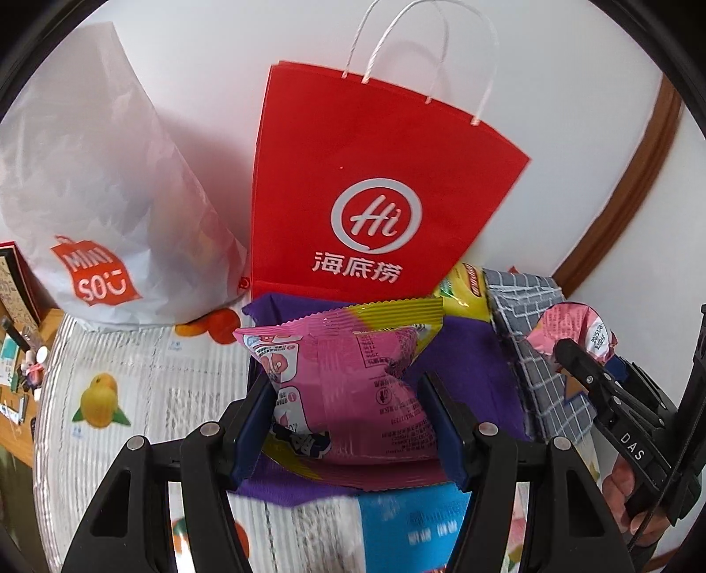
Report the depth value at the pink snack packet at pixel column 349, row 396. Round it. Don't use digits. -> Nine centimetres.
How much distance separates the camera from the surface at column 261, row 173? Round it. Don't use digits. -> Nineteen centimetres.
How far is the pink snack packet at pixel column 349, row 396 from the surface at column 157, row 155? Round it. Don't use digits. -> Twenty-one centimetres.
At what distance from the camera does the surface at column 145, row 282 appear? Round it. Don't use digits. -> Nineteen centimetres.
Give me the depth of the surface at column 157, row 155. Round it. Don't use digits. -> Fourteen centimetres.
